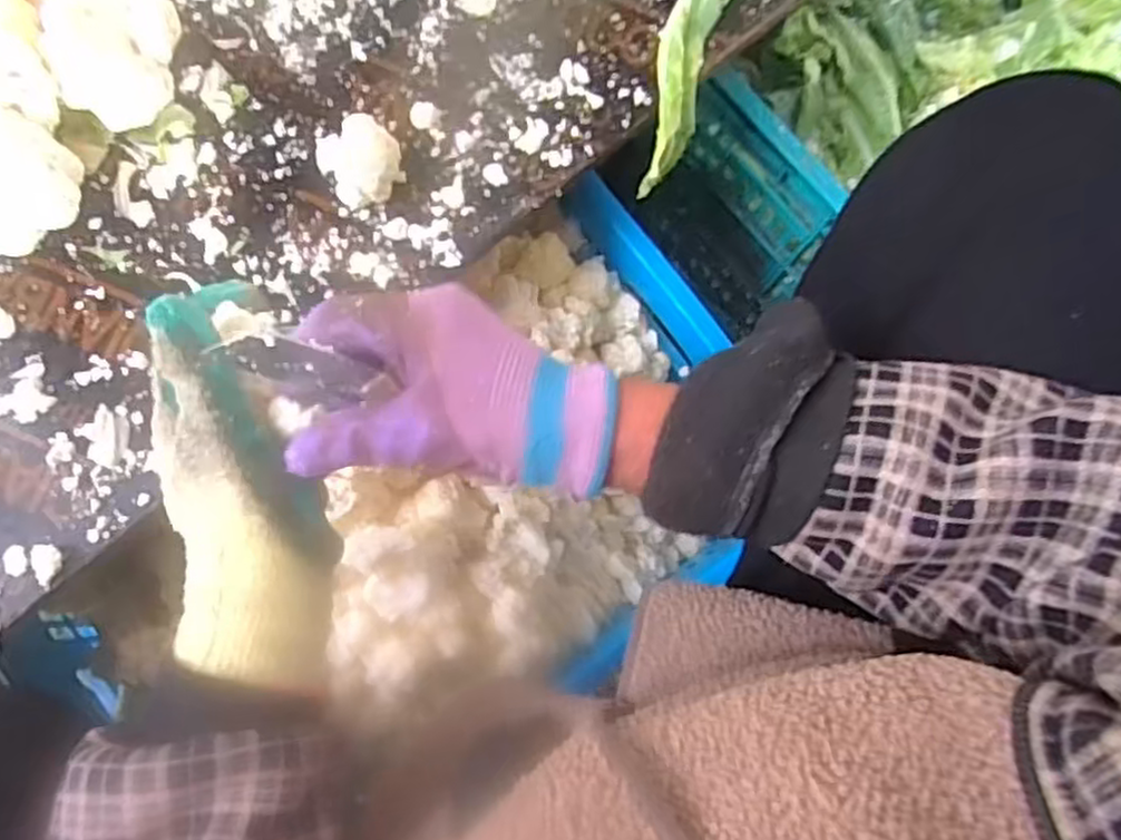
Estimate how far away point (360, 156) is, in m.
0.441
